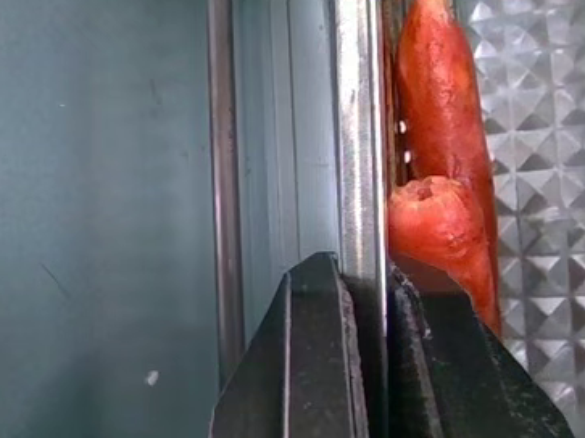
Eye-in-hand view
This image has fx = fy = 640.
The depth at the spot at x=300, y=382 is seven centimetres.
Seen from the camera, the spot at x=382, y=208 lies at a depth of nine centimetres.
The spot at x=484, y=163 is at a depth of twelve centimetres.
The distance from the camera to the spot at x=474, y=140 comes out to twelve centimetres.
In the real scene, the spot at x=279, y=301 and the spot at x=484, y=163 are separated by six centimetres, point to point.
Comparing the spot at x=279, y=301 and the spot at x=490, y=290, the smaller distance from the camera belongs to the spot at x=279, y=301.
